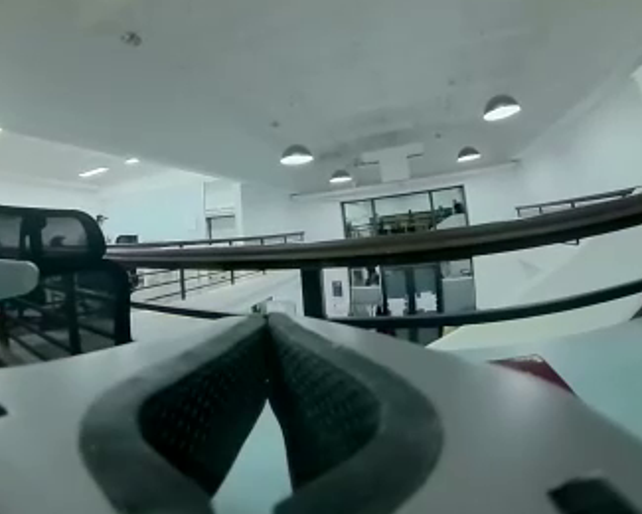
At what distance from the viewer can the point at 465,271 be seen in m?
6.59

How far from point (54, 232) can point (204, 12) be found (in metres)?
2.90

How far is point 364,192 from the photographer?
6551 millimetres

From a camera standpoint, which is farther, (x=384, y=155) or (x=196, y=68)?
(x=384, y=155)

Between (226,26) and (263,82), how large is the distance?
1128mm

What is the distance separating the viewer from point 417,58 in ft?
11.19

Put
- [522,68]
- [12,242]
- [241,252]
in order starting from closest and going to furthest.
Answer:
[12,242] → [241,252] → [522,68]

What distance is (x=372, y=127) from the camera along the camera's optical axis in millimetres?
5205

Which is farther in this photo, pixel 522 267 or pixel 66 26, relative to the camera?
pixel 522 267

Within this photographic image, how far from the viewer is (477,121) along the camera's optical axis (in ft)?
16.97

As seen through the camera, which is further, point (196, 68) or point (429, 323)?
point (196, 68)

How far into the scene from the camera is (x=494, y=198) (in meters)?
5.85

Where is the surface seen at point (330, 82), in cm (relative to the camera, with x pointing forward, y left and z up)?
(376.1, -21.2, 244.9)

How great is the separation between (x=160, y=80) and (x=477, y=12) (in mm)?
4012

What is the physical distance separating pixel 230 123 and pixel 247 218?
6.219 ft

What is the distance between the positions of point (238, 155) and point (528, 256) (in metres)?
5.57

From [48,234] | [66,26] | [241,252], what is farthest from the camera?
[66,26]

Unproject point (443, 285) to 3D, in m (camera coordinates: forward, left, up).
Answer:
(6.724, -2.699, -0.698)

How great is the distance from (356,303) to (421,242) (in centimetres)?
670.3

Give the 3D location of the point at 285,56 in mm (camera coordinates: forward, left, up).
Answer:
(3088, 377, 2443)

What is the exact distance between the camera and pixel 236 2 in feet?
7.06

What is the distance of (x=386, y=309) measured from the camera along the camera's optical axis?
714.8 centimetres

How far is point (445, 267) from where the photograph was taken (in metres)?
6.71
